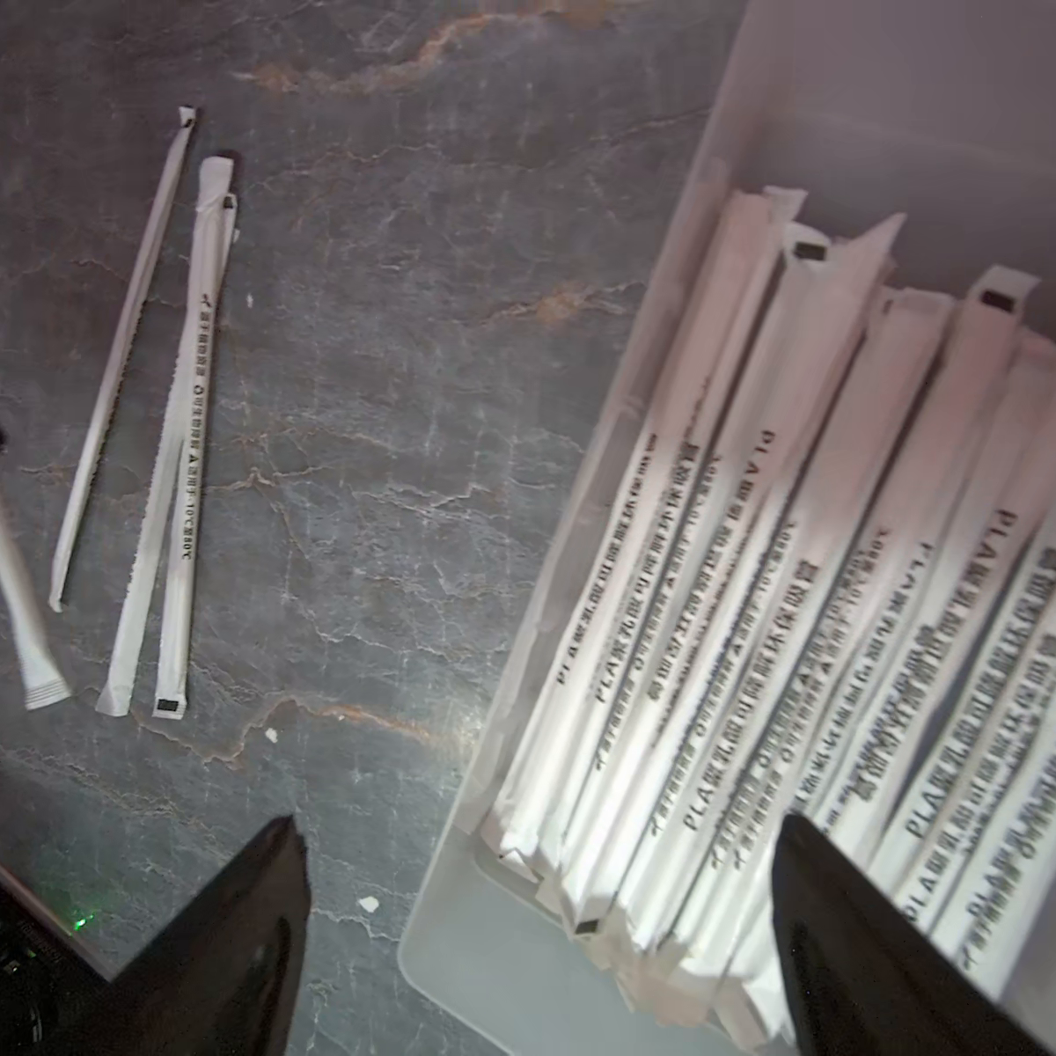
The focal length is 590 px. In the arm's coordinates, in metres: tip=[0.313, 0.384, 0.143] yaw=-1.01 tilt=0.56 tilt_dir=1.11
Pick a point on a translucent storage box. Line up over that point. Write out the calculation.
Translucent storage box: at (1014, 173)
Where the gripper would land: (642, 677)
Offset right in the picture: about 0.111 m
Offset up in the picture: about 0.150 m
Picture right, in the arm's axes = (cos(yaw), sin(yaw)) = (cos(-1.01), sin(-1.01)) = (0.532, -0.847)
Picture up, in the arm's axes = (-sin(yaw), cos(yaw)) = (0.847, 0.532)
Move = offset right * picture right + offset up * picture up = 0.111 * (0.532, -0.847) + 0.150 * (0.847, 0.532) = (0.186, -0.014) m
Goal = tip + move = (0.313, 0.384) + (0.186, -0.014) = (0.499, 0.370) m
Distance to move = sqrt(0.186^2 + (-0.014)^2) = 0.187 m
Lined up before the move (within 0.02 m)? 0.187 >= 0.02, so no
